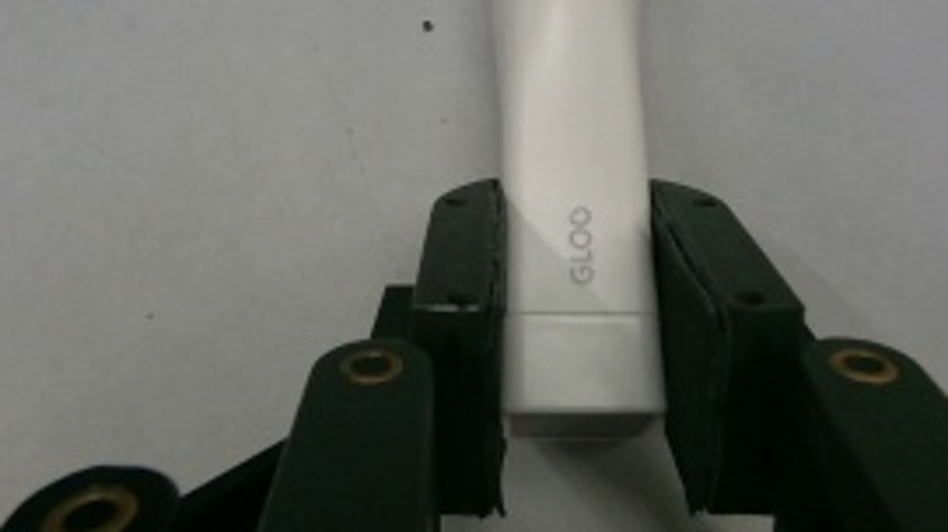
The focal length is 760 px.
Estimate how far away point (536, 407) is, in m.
0.077
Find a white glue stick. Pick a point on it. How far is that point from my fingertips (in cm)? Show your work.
Where the fingertips would meet: at (569, 239), depth ≈ 11.2 cm
White glue stick: at (575, 152), depth ≈ 8.5 cm
Forward = object depth − fingertip depth = 8.5 − 11.2 = -2.7 cm
Right of the fingertips ≈ -0.1 cm
Down from the fingertips ≈ -1.1 cm
Straight-line distance = √(forward² + right² + down²) = √((-2.7)² + (-0.1)² + (-1.1)²) = 2.9 cm
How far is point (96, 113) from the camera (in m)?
0.128
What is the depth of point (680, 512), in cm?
9.8
